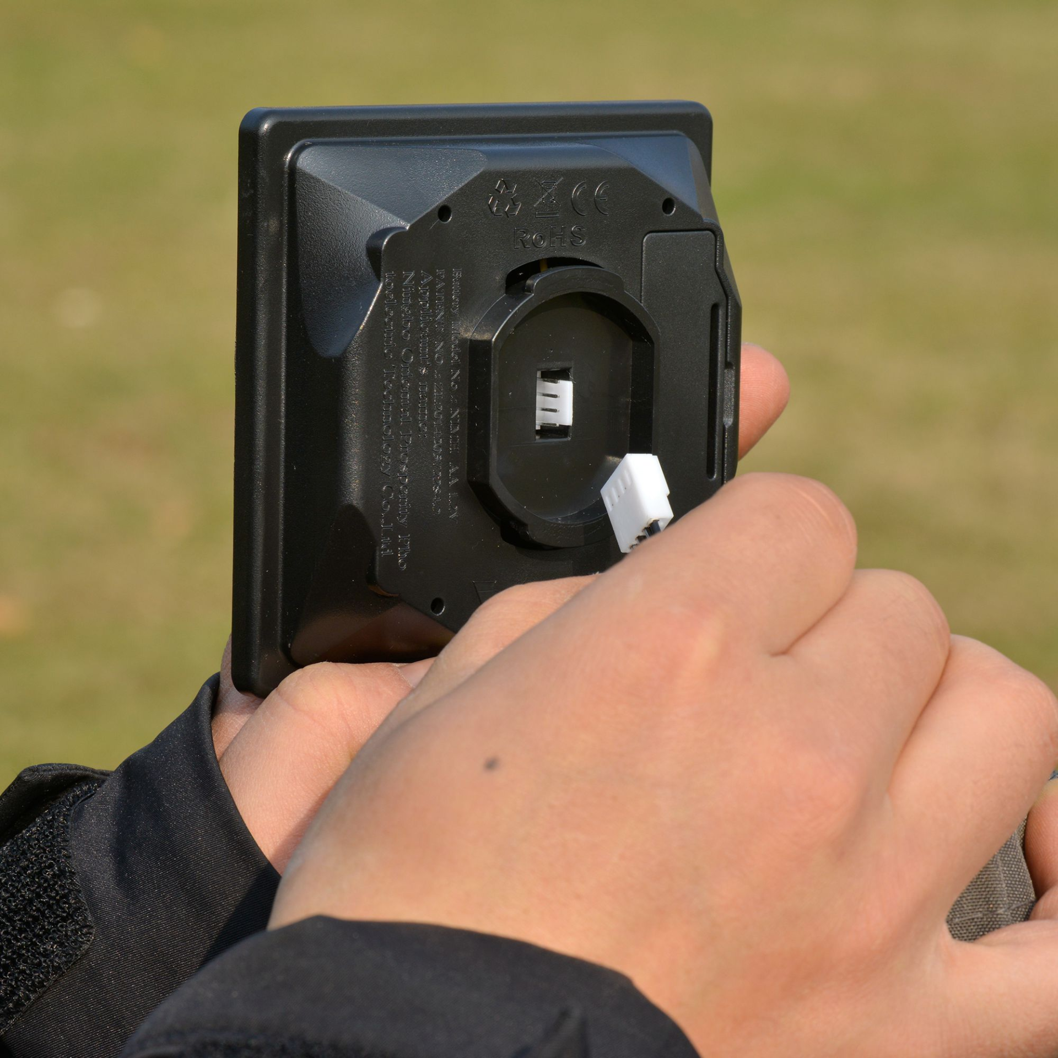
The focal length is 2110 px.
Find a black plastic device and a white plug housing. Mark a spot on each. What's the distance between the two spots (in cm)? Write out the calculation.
Black plastic device: at (460, 357), depth ≈ 37.4 cm
White plug housing: at (637, 500), depth ≈ 37.8 cm
Gap across the image ≈ 4.0 cm
Depth gap = 37.8 - 37.4 = 0.4 cm
Distance = √(gap across the image² + depth gap²) = √(4.0² + 0.4²) = 4.0 cm
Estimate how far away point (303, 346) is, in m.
0.365
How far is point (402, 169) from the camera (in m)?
0.371
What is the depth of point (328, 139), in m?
0.369
